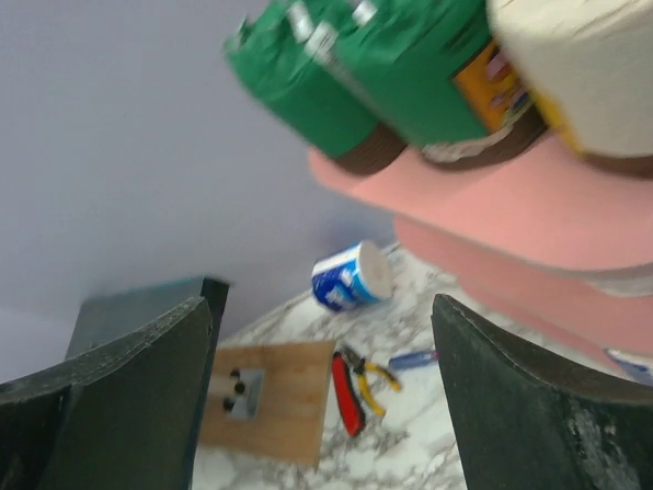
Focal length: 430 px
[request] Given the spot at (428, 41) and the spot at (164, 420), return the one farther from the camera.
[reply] the spot at (428, 41)
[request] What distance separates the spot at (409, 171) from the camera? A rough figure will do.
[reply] 35 centimetres
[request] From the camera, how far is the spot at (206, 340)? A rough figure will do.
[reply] 14 centimetres
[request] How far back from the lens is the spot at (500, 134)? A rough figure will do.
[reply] 27 centimetres
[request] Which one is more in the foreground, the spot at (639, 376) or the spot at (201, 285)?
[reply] the spot at (639, 376)
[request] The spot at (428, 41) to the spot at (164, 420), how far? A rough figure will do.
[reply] 21 centimetres
